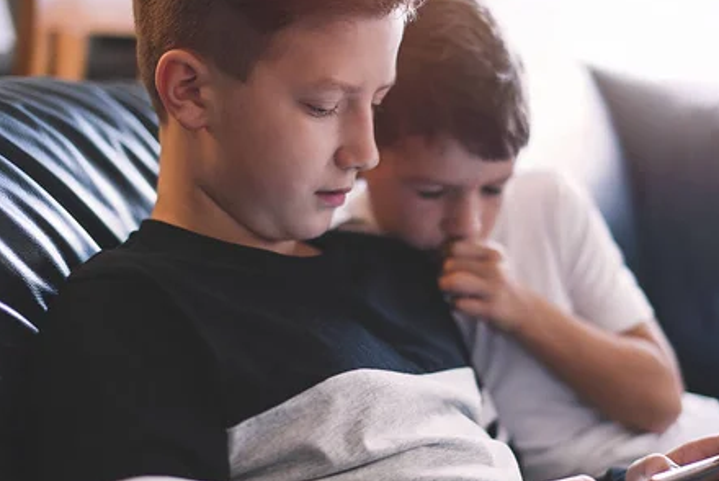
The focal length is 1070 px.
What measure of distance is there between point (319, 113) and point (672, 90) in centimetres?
114

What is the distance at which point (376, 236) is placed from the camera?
3.45ft

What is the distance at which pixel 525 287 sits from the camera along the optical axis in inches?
42.5

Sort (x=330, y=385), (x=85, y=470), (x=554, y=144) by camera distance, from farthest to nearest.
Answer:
(x=554, y=144) → (x=330, y=385) → (x=85, y=470)

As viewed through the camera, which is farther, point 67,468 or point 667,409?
point 667,409

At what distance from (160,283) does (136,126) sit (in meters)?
0.39

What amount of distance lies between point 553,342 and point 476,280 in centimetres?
11

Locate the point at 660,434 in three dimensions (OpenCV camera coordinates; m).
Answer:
(0.31, 0.20, 1.08)

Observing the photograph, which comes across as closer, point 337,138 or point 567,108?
point 337,138

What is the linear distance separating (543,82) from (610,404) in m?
0.85

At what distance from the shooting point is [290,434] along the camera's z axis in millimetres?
765

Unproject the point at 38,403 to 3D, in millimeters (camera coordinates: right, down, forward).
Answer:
(-212, 107, 716)

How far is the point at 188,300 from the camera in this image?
77cm

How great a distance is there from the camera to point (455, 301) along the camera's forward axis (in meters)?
1.04

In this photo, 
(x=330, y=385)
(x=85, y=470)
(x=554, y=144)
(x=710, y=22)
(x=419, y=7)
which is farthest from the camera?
(x=710, y=22)

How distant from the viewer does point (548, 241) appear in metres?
1.18

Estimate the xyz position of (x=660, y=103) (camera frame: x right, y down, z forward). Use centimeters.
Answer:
(50, -23, 177)

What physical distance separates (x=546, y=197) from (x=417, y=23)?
28cm

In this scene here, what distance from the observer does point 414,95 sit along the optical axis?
1016 millimetres

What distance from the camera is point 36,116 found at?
0.97 metres

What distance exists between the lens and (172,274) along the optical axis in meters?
0.79

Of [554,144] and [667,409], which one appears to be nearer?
[667,409]

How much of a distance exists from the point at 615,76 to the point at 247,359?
126 cm
